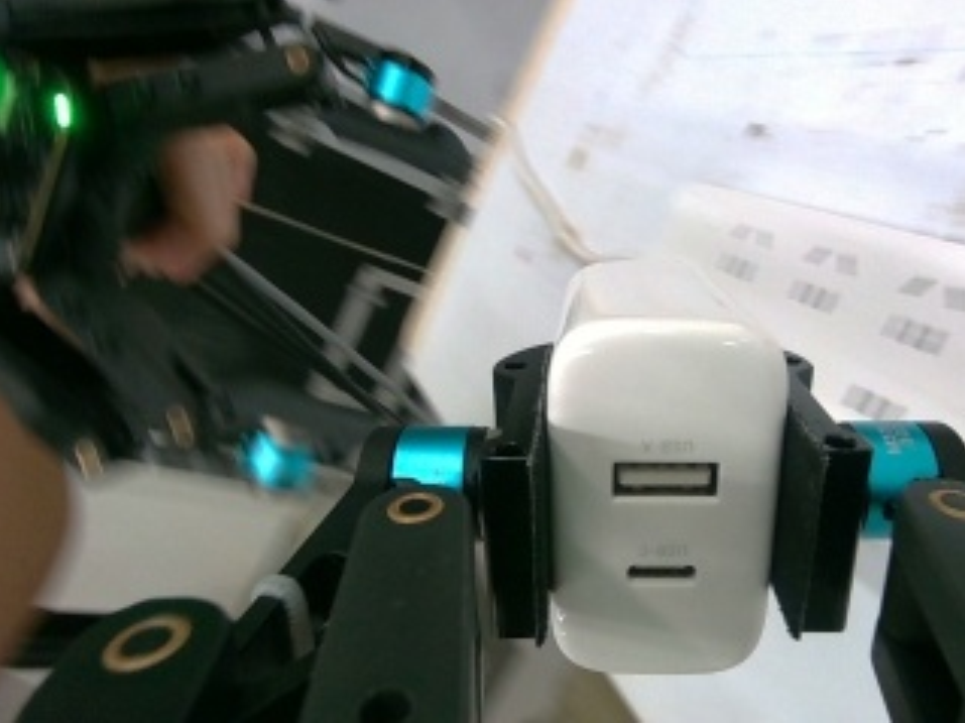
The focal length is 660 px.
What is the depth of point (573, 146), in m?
0.470
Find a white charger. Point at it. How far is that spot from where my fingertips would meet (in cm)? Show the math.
Where the fingertips would meet: pixel (628, 397), depth: about 11.2 cm
White charger: pixel (670, 373), depth: about 8.1 cm
Ahead = object depth - fingertip depth = 8.1 - 11.2 = -3.1 cm
Right of the fingertips: about 0.3 cm
Down from the fingertips: about -0.5 cm
Straight-line distance = sqrt(ahead^2 + right^2 + down^2) = sqrt((-3.1)^2 + 0.3^2 + (-0.5)^2) = 3.2 cm
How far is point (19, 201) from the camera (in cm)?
14.2
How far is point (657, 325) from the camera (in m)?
0.080
